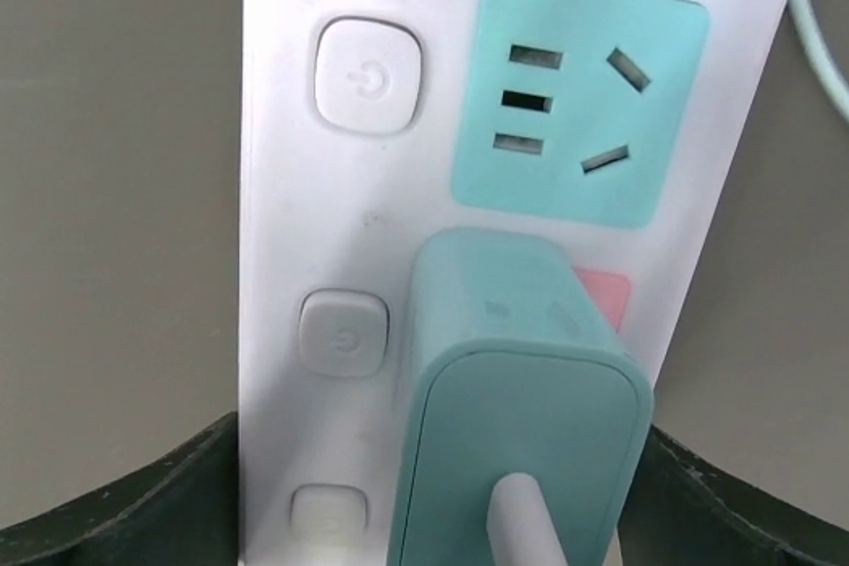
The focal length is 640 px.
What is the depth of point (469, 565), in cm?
9.6
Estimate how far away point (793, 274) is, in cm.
14.5
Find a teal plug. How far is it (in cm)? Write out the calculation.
Pixel: (529, 385)
Edge pixels: (407, 420), (644, 440)
Apparent size = √((644 − 407)² + (440 − 420)²) = 238 px
Physical size ≈ 3.3 cm
Distance = focal length × physical size / apparent size = 640 × 3.3 / 238 = 8.9 cm
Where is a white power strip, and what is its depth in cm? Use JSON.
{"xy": [364, 44], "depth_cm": 9.2}
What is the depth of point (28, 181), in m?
0.129
